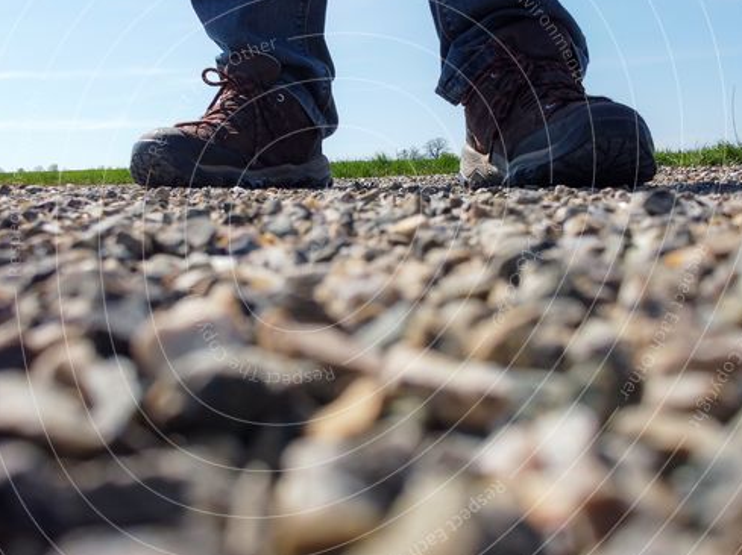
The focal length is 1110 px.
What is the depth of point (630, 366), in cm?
70.8
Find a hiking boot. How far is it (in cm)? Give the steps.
Position in the image: (237, 137)
Edges: (131, 158), (319, 126)
Size in the image = sqrt((319 - 131)**2 + (158 - 126)**2) = 191 px
True size ~ 25.2 cm
Depth = focal length * true size / size in the image = 1110 * 25.2 / 191 = 146.5 cm
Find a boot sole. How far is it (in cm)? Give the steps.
Position in the image: (213, 172)
Edges: (131, 159), (331, 179)
Size in the image = sqrt((331 - 131)**2 + (179 - 159)**2) = 201 px
True size ~ 26.3 cm
Depth = focal length * true size / size in the image = 1110 * 26.3 / 201 = 145.2 cm
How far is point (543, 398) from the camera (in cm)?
69.0
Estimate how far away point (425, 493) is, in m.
0.633
